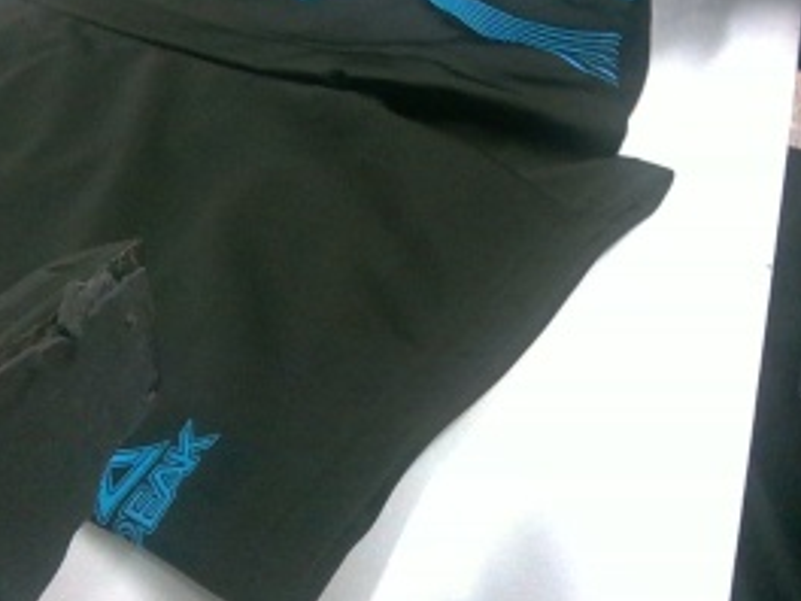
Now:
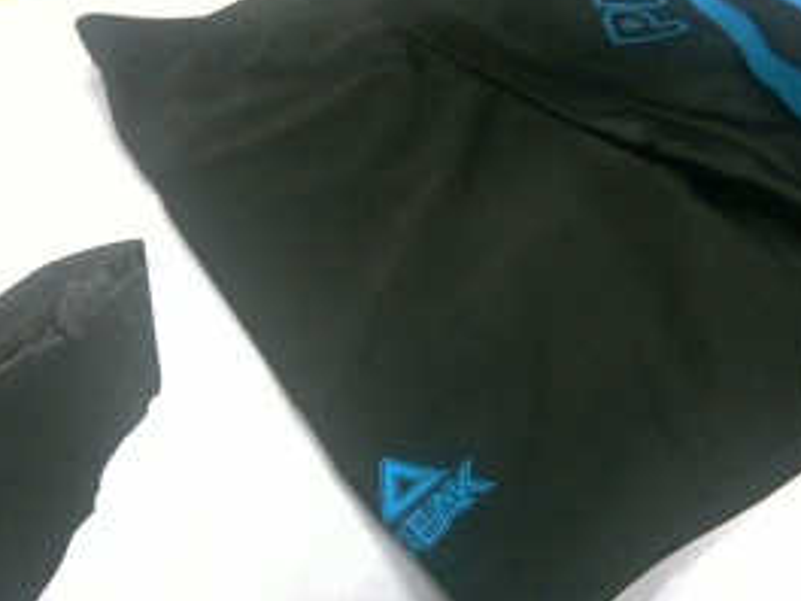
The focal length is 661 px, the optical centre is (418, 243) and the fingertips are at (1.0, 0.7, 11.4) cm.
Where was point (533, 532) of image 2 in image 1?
[272, 471]
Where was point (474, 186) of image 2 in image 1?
[166, 151]
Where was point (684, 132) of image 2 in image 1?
[372, 59]
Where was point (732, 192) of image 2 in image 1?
[426, 103]
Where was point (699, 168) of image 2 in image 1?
[391, 87]
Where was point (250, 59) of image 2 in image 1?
out of view
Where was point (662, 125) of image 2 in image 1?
[352, 58]
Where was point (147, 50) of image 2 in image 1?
out of view
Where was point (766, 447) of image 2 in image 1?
[502, 325]
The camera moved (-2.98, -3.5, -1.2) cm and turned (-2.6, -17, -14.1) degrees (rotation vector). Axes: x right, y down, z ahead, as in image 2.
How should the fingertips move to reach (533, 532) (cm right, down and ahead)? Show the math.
In image 1: (272, 471)
Lens distortion: small
Without the rotation = (272, 471) rotated by (2.6, 17, 14.1) degrees = (424, 415)
Shift in y = 415 - 532 = -117 px
Pixels from centre = 415 - 243 = 172 px
Depth = (focal length * move down - pixels from centre * move ahead) / shift = (661 * (-3.5) - 172 * (-1.2)) / (-117) = (-2313.5 - (-206.4)) / (-117) = -2107.1 / (-117) = 18.0 cm
Right of the camera = (x - centre x) * depth / focal length = (533 - 418) * 18.0 / 661 = 3.1 cm
Down from the camera = (y - centre y) * depth / focal length = (532 - 243) * 18.0 / 661 = 7.9 cm
Offset = (right, down, depth) - fingertips = (3.1, 7.9, 18.0) - (1.0, 0.7, 11.4) = (2.1, 7.2, 6.6) cm
Is that point where the fingertips would close? no
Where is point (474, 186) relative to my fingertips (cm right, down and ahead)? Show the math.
In image 1: (166, 151)
Lens distortion: small
Without the rotation = (166, 151) rotated by (2.6, 17, 14.1) degrees = (402, 94)
Shift in y = 94 - 186 = -92 px
Pixels from centre = 94 - 243 = -149 px
Depth = (focal length * move down - pixels from centre * move ahead) / shift = (661 * (-3.5) - (-149) * (-1.2)) / (-92) = (-2313.5 - 178.8) / (-92) = -2492.3 / (-92) = 27.1 cm
Right of the camera = (x - centre x) * depth / focal length = (474 - 418) * 27.1 / 661 = 2.3 cm
Down from the camera = (y - centre y) * depth / focal length = (186 - 243) * 27.1 / 661 = -2.3 cm
Offset = (right, down, depth) - fingertips = (2.3, -2.3, 27.1) - (1.0, 0.7, 11.4) = (1.3, -3.0, 15.7) cm
Is that point where the fingertips would close? no
